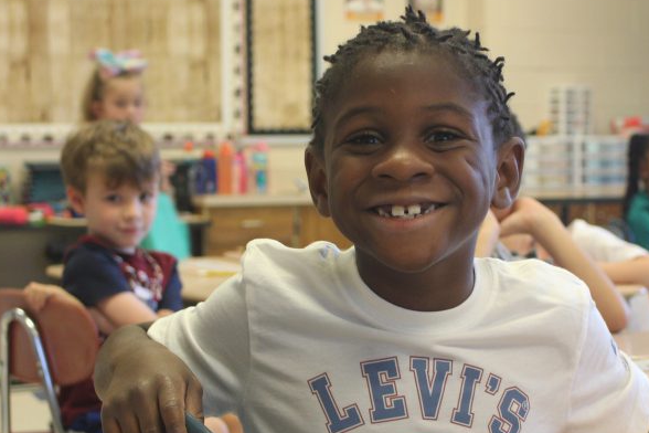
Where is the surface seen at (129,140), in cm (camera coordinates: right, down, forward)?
(-40, -15, 272)

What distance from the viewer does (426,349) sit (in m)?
1.27

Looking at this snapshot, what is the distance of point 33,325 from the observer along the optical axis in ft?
8.06

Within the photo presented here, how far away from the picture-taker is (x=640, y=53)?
27.2 ft

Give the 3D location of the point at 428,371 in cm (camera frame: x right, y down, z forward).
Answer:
(10, 15, 126)

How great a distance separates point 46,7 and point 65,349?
16.9 ft

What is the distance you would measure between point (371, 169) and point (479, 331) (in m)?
0.20

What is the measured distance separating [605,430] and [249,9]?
21.2 ft

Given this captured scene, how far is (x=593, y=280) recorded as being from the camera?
2.55 metres

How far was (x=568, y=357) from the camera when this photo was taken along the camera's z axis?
1298mm

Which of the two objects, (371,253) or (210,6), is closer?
(371,253)

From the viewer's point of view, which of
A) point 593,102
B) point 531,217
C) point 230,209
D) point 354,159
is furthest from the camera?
point 593,102

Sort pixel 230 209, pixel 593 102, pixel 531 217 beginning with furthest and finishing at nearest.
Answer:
pixel 593 102 → pixel 230 209 → pixel 531 217

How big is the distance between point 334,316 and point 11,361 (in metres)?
1.46

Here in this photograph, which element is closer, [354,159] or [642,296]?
[354,159]

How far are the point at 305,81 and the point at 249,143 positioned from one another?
51 centimetres

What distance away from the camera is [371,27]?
1.31 m

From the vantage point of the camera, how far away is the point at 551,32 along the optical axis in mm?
8049

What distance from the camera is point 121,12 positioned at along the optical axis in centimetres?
740

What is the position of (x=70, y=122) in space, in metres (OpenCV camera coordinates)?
(-1.39, -0.52, 7.30)

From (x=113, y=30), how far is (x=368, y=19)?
1.52 meters

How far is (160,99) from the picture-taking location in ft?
24.6

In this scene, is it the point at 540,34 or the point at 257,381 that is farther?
the point at 540,34
